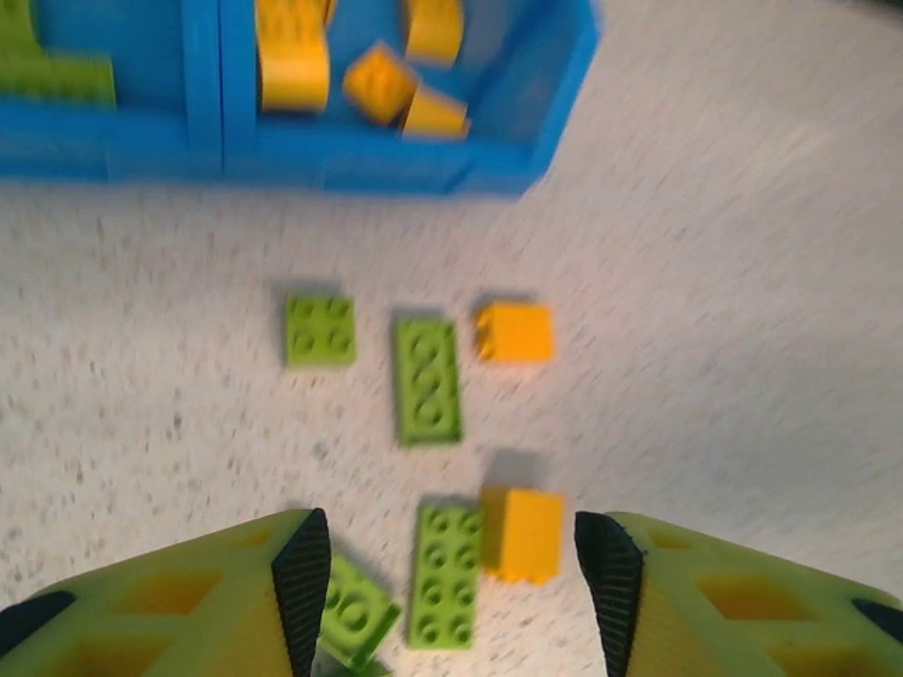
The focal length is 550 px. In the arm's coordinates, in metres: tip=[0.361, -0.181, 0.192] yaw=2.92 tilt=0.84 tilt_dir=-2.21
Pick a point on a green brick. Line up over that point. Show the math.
Green brick: pixel (452, 577)
Spot straight below the gripper: (300, 507)
Error right in the image ≈ 0.072 m
Error up in the image ≈ -0.032 m
Image right, in the arm's axes = (cos(yaw), sin(yaw)) = (cos(2.92), sin(2.92)) = (-0.976, 0.220)
Image up, in the arm's axes = (-sin(yaw), cos(yaw)) = (-0.220, -0.976)
Move = error right · image right + error up · image up = 0.072 · (-0.976, 0.220) + (-0.032) · (-0.220, -0.976) = (-0.063, 0.047) m
Target = tip + move = (0.361, -0.181) + (-0.063, 0.047) = (0.298, -0.134) m
Length of the move = √((-0.063)² + 0.047²) = 0.079 m
Lined up to begin with (within 0.02 m)? 0.079 ≥ 0.02, so no
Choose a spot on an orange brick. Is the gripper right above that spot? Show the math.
Orange brick: pixel (526, 533)
Spot straight below the gripper: (300, 507)
Error right in the image ≈ 0.100 m
Error up in the image ≈ -0.010 m
Image right, in the arm's axes = (cos(yaw), sin(yaw)) = (cos(2.92), sin(2.92)) = (-0.976, 0.220)
Image up, in the arm's axes = (-sin(yaw), cos(yaw)) = (-0.220, -0.976)
Move = error right · image right + error up · image up = 0.100 · (-0.976, 0.220) + (-0.010) · (-0.220, -0.976) = (-0.095, 0.032) m
Target = tip + move = (0.361, -0.181) + (-0.095, 0.032) = (0.266, -0.149) m
Length of the move = √((-0.095)² + 0.032²) = 0.100 m
Lined up (within 0.02 m)? 0.100 ≥ 0.02, so no
